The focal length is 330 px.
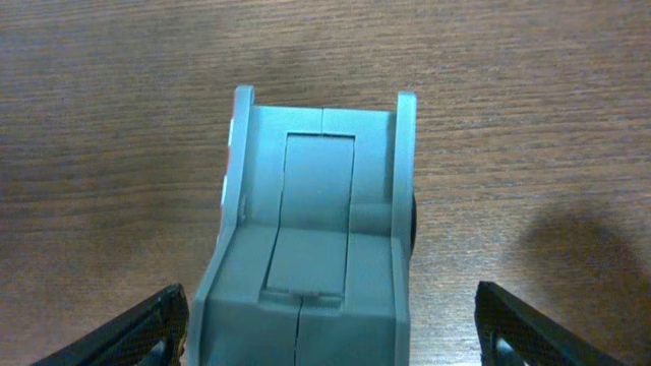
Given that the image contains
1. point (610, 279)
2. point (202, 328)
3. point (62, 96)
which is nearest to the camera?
point (202, 328)

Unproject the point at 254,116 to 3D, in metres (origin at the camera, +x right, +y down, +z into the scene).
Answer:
(-0.018, -0.017, 0.088)

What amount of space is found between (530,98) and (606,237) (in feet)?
0.218

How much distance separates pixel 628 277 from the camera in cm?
13.3

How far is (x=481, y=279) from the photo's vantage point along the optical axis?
137mm

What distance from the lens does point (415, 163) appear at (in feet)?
0.478

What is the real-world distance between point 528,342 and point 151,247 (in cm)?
14.5

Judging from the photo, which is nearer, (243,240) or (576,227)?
(243,240)

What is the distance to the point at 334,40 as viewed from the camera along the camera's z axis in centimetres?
15.6

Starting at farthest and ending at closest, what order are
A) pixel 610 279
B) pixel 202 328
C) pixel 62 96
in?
pixel 62 96 > pixel 610 279 > pixel 202 328

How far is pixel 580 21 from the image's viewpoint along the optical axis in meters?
0.149

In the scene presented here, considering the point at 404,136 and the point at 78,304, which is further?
the point at 78,304

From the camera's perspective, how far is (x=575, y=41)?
0.148 m

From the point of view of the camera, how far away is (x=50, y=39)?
16.7 centimetres

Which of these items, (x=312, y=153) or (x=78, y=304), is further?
(x=78, y=304)

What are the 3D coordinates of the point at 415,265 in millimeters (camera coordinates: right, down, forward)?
(39, 36, 140)

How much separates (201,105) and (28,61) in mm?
96

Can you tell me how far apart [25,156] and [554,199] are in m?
0.246

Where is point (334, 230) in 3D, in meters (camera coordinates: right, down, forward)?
(0.003, 0.012, 0.083)

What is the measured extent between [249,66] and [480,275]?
14.0cm

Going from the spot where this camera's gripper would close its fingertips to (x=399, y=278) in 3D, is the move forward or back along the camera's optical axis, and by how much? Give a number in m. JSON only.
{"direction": "back", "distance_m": 0.023}

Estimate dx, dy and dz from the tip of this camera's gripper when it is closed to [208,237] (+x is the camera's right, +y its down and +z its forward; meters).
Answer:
(-0.051, -0.010, 0.053)

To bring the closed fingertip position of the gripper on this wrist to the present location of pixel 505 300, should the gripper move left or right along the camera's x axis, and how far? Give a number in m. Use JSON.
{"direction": "right", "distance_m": 0.045}

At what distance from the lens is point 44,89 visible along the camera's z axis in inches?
6.45

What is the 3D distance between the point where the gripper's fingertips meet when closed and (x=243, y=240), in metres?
0.031

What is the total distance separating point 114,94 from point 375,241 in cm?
15.2

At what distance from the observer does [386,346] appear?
65 mm
